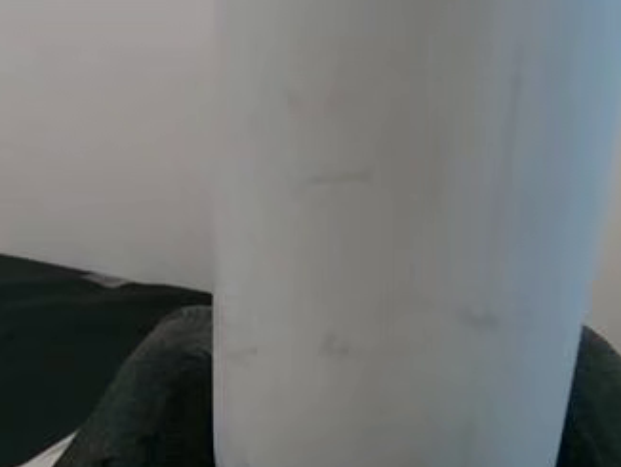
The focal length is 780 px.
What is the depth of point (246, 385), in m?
0.060
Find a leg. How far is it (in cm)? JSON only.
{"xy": [402, 231], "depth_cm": 5.4}
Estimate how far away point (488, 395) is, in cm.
5.6
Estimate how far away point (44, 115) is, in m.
0.826
